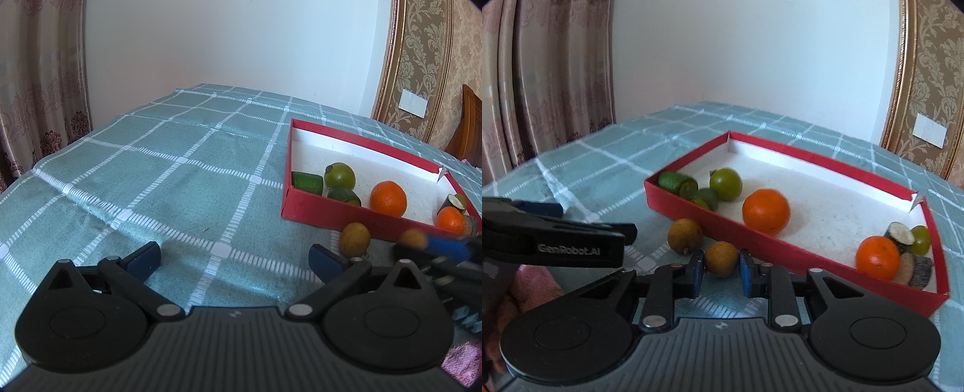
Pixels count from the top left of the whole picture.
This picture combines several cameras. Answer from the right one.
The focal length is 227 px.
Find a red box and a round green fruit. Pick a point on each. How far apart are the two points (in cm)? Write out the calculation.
Red box: at (753, 240), depth ≈ 17.5 cm
Round green fruit: at (725, 184), depth ≈ 23.3 cm
Offset across the image ≈ 5.2 cm
Depth offset = 23.3 - 17.5 = 5.8 cm
Distance = √(offset across the image² + depth offset²) = √(5.2² + 5.8²) = 7.8 cm
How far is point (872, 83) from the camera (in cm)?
62.9
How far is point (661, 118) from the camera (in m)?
0.525
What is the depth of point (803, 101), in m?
0.768
